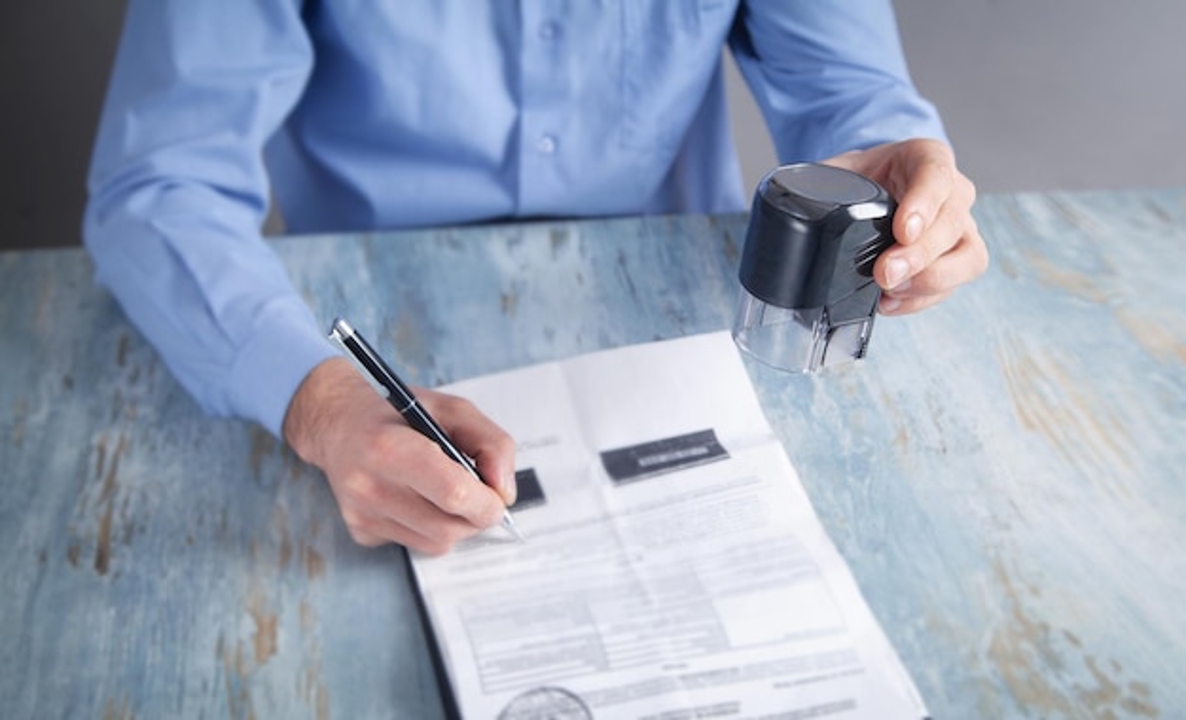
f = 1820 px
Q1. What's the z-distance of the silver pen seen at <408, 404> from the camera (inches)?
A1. around 31.4 in

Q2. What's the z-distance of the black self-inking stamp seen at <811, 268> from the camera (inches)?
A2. around 30.9 in

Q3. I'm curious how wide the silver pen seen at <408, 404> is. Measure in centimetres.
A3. around 0.9 cm

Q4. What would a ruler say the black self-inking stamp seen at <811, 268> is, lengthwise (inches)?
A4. around 3.5 in

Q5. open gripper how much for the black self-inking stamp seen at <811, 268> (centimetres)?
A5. around 6.2 cm

